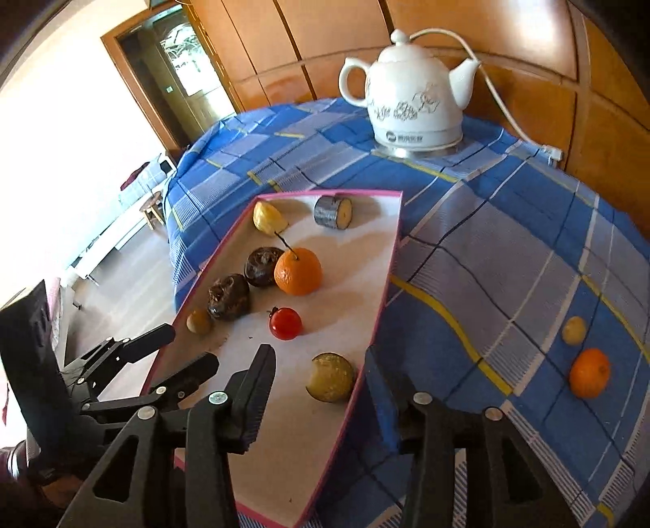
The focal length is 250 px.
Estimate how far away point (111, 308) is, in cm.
138.5
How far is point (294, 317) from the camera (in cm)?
19.5
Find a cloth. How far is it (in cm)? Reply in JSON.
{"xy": [488, 284], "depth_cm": 17.9}
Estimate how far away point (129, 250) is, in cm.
178.8
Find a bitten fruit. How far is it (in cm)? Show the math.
Location: (330, 377)
Opposite edges: (311, 373), (355, 383)
Apparent span = √((355 - 311)² + (383 - 373)²) = 45 px
True span ≈ 2.9 cm
Distance from the camera = focal length · true span / apparent span = 250 · 2.9 / 45 = 16.1 cm
